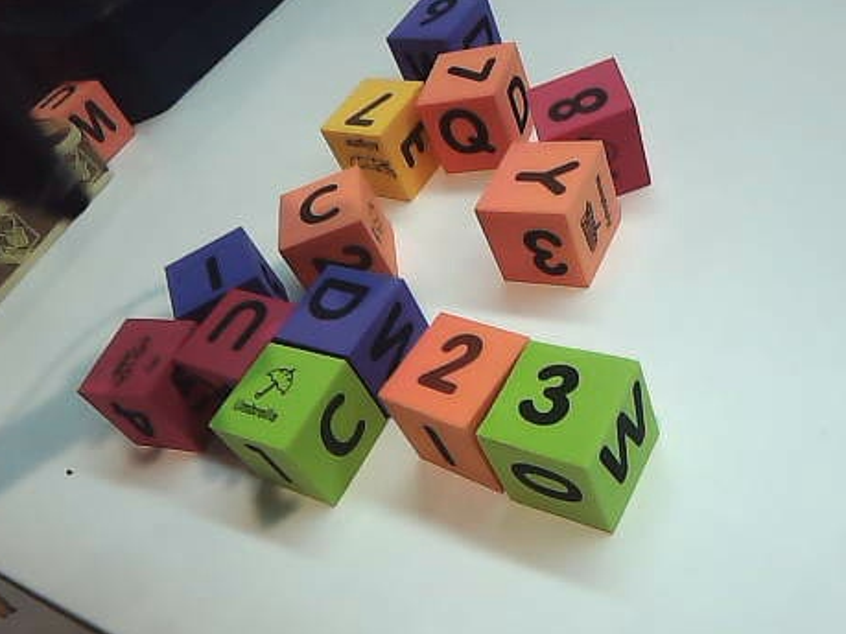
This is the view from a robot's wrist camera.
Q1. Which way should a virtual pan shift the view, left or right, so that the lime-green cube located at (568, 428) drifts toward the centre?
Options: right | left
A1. right

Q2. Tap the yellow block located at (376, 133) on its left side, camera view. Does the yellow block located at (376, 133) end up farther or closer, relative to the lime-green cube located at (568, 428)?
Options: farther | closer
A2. closer

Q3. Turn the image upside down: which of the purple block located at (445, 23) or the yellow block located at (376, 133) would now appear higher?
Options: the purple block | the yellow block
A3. the yellow block

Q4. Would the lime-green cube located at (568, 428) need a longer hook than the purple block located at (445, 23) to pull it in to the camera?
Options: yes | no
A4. no

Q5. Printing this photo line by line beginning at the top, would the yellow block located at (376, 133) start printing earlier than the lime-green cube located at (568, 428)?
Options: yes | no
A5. yes

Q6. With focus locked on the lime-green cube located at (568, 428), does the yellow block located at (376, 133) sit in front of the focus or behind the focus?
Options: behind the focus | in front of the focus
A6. behind the focus

